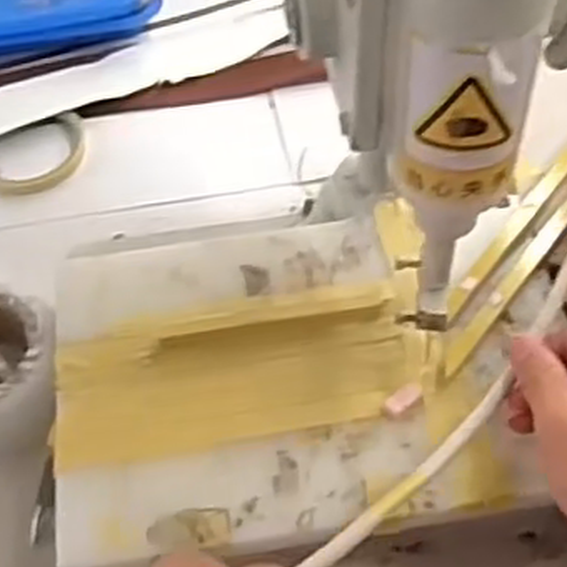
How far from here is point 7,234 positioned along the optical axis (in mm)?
676

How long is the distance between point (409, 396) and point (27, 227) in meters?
0.324

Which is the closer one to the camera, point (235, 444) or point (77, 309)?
point (235, 444)

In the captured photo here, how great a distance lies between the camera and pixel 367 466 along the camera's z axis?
0.493 meters

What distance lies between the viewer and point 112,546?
0.479 meters

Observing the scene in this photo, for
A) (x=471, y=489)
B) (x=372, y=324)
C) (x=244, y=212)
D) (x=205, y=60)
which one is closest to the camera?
(x=471, y=489)

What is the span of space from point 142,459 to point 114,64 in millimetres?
373

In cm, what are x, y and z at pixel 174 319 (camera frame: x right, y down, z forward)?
(-6.4, 2.1, 55.0)

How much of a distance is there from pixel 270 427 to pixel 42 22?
1.440ft

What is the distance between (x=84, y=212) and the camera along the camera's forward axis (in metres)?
0.694

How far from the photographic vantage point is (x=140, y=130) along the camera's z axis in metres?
0.725

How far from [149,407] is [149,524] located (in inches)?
2.59

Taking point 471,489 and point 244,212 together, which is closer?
point 471,489

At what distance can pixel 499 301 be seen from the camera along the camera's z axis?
53.3cm

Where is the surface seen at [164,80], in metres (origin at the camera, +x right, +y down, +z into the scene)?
(-0.096, -0.162, 0.744)

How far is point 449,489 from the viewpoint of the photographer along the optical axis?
1.589 feet

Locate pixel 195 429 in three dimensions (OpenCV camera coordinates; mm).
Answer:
(-48, 80, 513)

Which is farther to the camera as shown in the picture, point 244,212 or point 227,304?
point 244,212

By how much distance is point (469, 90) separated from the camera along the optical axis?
361mm

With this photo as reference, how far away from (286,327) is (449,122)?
201 millimetres

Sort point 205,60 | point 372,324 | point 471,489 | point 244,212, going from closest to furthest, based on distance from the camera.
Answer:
point 471,489
point 372,324
point 244,212
point 205,60

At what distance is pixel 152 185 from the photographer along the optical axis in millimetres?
703

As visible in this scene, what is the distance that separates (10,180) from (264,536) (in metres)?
0.362
